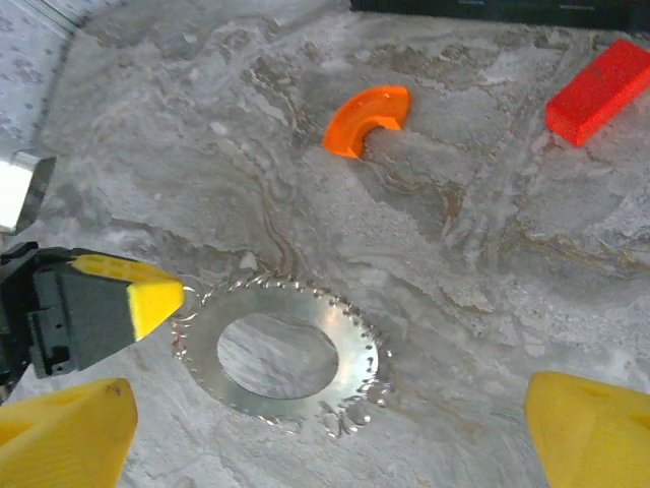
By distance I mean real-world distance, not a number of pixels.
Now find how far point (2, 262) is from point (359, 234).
I get 24 centimeters.

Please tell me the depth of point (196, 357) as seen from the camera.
Roughly 29 centimeters.

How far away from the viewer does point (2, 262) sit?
21 centimeters, roughly.

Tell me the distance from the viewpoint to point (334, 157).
Estimated at 38 centimeters.

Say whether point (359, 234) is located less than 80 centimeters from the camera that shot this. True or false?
True.

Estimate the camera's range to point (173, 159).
49 centimeters, roughly.

